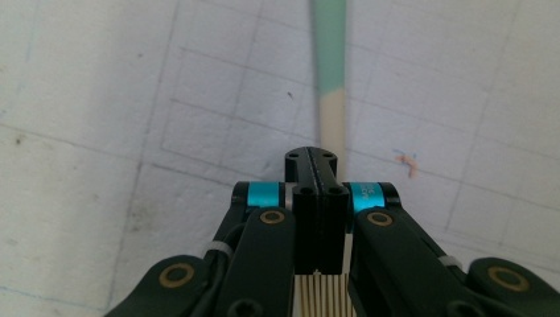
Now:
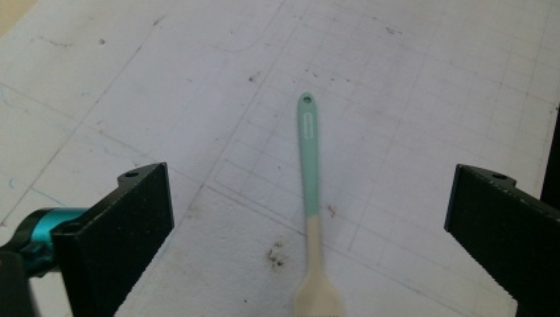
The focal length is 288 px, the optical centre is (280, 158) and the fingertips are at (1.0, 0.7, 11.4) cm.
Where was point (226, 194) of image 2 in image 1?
[194, 172]
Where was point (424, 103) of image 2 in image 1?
out of view
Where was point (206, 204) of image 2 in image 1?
[160, 198]
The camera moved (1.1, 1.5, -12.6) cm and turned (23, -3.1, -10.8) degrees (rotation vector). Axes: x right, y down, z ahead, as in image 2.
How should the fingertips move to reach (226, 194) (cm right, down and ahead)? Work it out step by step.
Match in image 1: (194, 172)
Lens distortion: small
With the camera's turn undone = (194, 172) rotated by (-23, 3.1, 10.8) degrees = (191, 278)
Disparity in y = 278 − 194 = 84 px
Pixels from centre = 278 − 158 = 120 px
Depth = (focal length × move down − pixels from centre × move ahead) / disparity = (288 × 1.5 − 120 × (-12.6)) / 84 = (432 − (-1512)) / 84 = 1944 / 84 = 23.1 cm
Right of the camera = (x − centre x) × depth / focal length = (226 − 280) × 23.1 / 288 = -4.3 cm
Down from the camera = (y − centre y) × depth / focal length = (194 − 158) × 23.1 / 288 = 2.9 cm
From the fingertips = (right, down, depth) − fingertips = (-4.3, 2.9, 23.1) − (1.0, 0.7, 11.4) = (-5.3, 2.2, 11.7) cm
Between the fingers? no
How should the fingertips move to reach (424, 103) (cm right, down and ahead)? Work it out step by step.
Match in image 1: out of view, so can't triangulate
Estimated depth ≈ 25.6 cm
Right of the camera ≈ 13.0 cm
Down from the camera ≈ -4.9 cm
From the fingertips = (right, down, depth) − fingertips = (13.0, -4.9, 25.6) − (1.0, 0.7, 11.4) = (12.0, -5.6, 14.2) cm
Between the fingers? no
